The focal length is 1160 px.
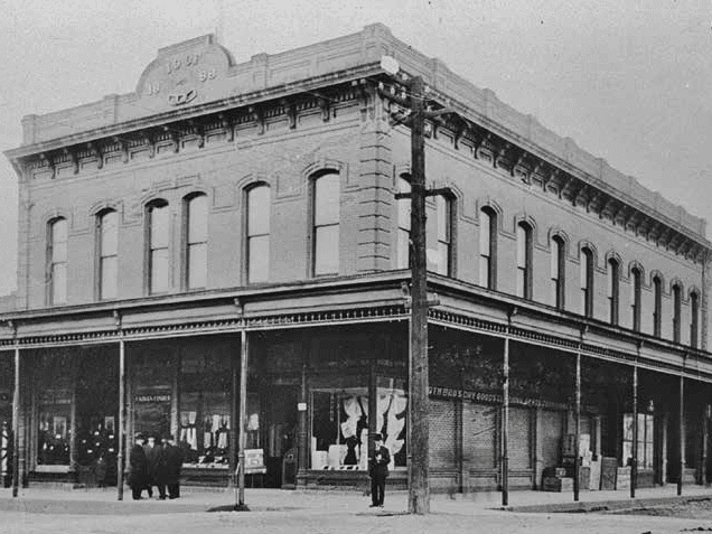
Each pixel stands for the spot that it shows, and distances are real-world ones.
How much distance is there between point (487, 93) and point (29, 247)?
1250cm

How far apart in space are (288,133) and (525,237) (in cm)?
798

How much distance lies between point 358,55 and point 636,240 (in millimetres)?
15691

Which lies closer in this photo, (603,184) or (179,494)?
(179,494)

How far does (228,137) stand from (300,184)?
2474mm

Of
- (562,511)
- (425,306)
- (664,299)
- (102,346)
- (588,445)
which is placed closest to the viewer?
(425,306)

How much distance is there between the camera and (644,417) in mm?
34574

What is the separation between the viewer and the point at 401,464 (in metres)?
23.1

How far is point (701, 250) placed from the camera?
41790 mm

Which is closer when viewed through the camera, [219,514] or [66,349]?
[219,514]

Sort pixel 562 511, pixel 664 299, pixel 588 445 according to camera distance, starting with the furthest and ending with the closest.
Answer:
pixel 664 299, pixel 588 445, pixel 562 511

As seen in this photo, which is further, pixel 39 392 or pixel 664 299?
pixel 664 299

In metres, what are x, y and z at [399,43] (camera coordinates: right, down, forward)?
(0.93, -4.84, 24.98)

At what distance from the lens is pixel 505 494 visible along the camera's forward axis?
21.0 m

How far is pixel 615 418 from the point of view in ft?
105

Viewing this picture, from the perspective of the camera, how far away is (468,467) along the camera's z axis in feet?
82.5

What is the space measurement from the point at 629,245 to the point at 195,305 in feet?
57.9

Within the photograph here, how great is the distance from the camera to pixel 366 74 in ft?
77.7

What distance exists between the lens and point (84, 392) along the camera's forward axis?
2777 cm

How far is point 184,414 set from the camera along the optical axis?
25.9 metres

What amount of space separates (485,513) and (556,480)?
973 centimetres

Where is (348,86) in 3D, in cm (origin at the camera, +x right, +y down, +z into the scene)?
(-15, -377, 2418)

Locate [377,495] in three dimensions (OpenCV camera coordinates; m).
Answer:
(0.38, 3.92, 19.86)
